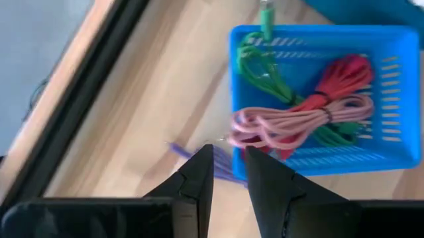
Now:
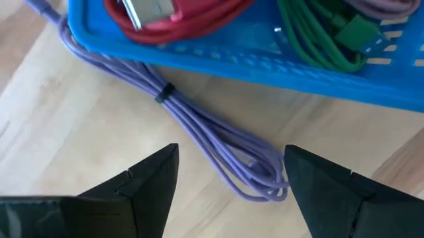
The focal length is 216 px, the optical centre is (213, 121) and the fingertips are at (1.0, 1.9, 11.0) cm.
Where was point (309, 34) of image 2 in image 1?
[324, 133]
